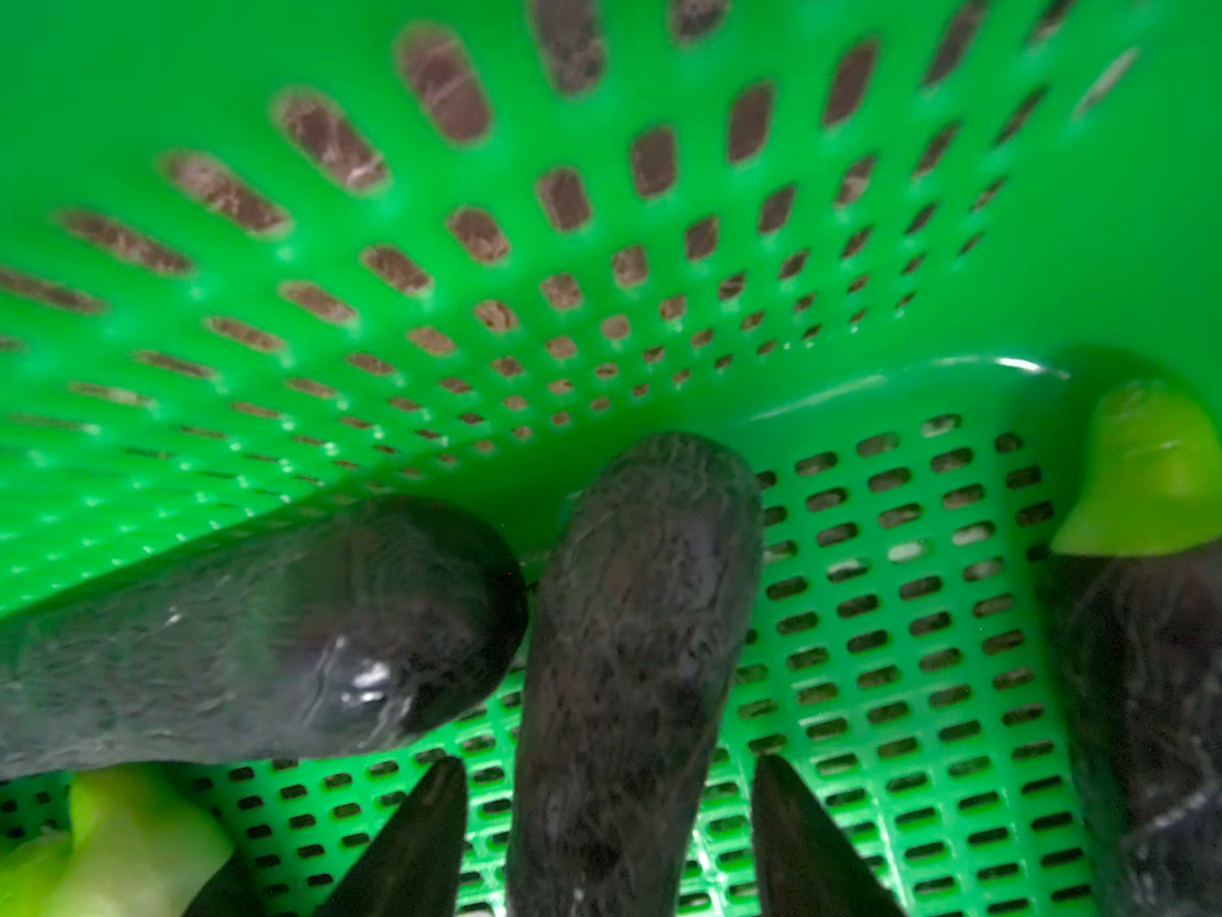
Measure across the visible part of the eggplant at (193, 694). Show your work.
Real size ≈ 3.3 cm
Edge pixels: (155, 574), (216, 763)
Apparent size = √((216 - 155)² + (763 - 574)²) = 199 px
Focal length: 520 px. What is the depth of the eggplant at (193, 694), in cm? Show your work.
Depth = focal length × real size / apparent size = 520 × 3.3 / 199 = 8.6 cm
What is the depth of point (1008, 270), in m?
0.070
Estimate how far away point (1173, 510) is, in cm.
7.8
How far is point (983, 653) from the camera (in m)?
0.103
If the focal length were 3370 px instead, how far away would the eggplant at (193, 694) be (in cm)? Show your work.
Depth = focal length × real size / apparent size = 3370 × 3.3 / 199 = 55.9 cm
